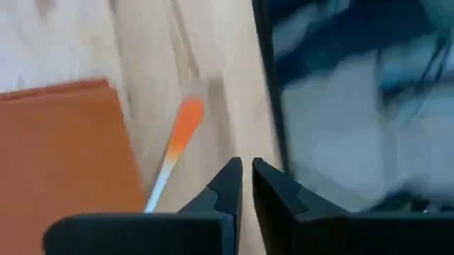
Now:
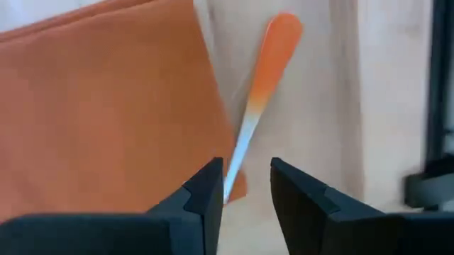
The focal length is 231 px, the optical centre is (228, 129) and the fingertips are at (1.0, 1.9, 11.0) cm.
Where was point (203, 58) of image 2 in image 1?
[121, 130]
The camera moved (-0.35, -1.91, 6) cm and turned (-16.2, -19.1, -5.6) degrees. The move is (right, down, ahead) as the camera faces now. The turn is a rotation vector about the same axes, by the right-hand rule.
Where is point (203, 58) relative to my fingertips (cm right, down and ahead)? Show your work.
Match in image 1: (121, 130)
Lens distortion: small
Corrected for the turn = (121, 130) rotated by (16.2, 19.1, 5.6) degrees = (206, 59)
Shift in x = 206 - 203 = 3 px, too small to triangulate
Depth by eye: about 12.5 cm
Right of the camera = (x - centre x) * depth / focal length = (203 - 228) * 12.5 / 231 = -1.4 cm
Down from the camera = (y - centre y) * depth / focal length = (58 - 129) * 12.5 / 231 = -3.8 cm
From the fingertips = (right, down, depth) - fingertips = (-1.4, -3.8, 12.5) - (1.0, 1.9, 11.0) = (-2.4, -5.7, 1.5) cm
Would closing now pinch that exact spot? no
